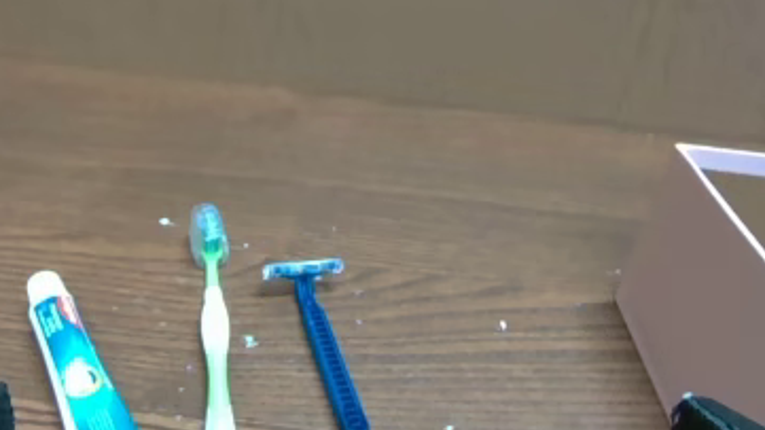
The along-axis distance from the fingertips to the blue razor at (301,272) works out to 24 cm.
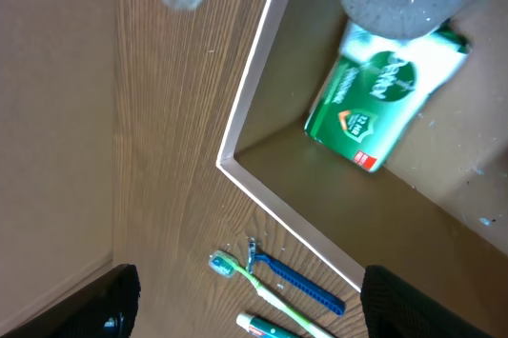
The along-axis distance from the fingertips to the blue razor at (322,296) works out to 16 cm.
